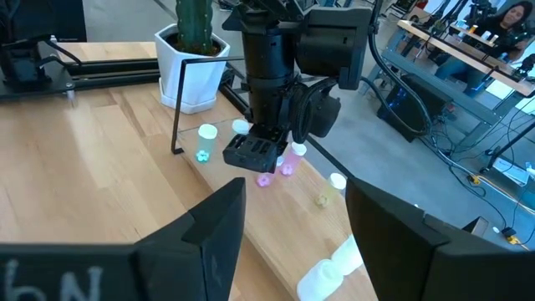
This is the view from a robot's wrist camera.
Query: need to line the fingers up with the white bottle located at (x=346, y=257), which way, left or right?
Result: Right.
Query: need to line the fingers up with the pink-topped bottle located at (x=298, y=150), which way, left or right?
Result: Right.
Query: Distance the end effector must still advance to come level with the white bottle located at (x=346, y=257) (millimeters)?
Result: Around 183 mm.
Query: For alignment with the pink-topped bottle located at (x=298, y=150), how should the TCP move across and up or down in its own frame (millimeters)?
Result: Right 40 mm, down 104 mm.
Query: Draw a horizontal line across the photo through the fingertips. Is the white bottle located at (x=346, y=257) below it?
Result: Yes.
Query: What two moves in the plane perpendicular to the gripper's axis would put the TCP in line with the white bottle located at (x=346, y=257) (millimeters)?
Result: Right 93 mm, down 203 mm.
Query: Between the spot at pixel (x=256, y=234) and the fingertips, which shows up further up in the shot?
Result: The fingertips.
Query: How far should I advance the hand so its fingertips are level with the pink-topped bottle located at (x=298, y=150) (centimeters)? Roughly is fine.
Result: Around 32 cm.
